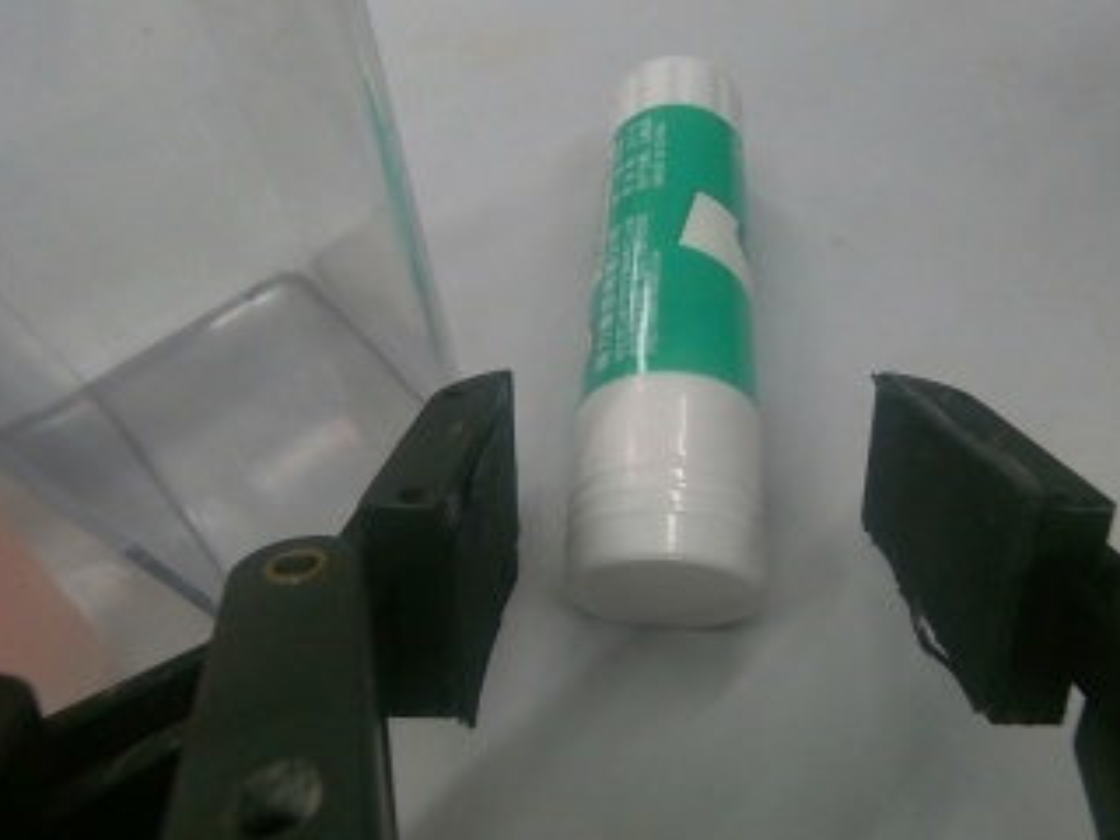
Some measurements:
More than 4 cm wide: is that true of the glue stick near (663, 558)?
no

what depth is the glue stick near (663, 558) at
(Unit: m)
0.09

